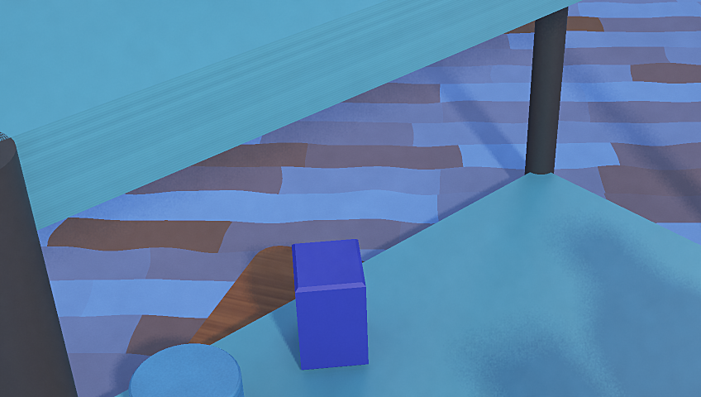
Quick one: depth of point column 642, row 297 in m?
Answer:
0.45 meters.
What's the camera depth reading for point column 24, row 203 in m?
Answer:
0.14 meters.
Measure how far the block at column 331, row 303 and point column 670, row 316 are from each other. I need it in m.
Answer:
0.15 meters.
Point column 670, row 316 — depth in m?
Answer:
0.44 meters.
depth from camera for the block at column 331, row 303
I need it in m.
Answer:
0.40 meters.
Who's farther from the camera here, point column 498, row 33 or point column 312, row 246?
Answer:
Point column 312, row 246.
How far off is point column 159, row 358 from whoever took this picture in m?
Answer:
0.40 meters.
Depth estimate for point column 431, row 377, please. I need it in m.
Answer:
0.41 meters.
